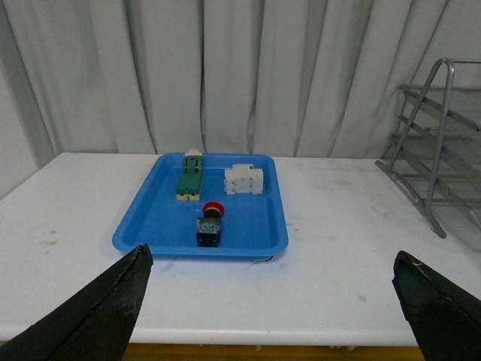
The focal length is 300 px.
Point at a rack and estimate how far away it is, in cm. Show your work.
Location: (437, 144)
Opposite edges: (428, 75), (428, 221)
Size in the image = 221 - 75 = 146 px
Real size ≈ 26.8 cm
Depth = focal length * real size / size in the image = 300 * 26.8 / 146 = 55.1 cm
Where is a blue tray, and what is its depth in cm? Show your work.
Location: (159, 221)
Opposite edges: (132, 202), (282, 207)
Size in the image = sqrt((282 - 132)^2 + (207 - 202)^2) = 150 px
Real size ≈ 26.3 cm
Depth = focal length * real size / size in the image = 300 * 26.3 / 150 = 52.6 cm
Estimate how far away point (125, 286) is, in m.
0.082
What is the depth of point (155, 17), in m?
0.582
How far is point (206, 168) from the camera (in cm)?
71.7
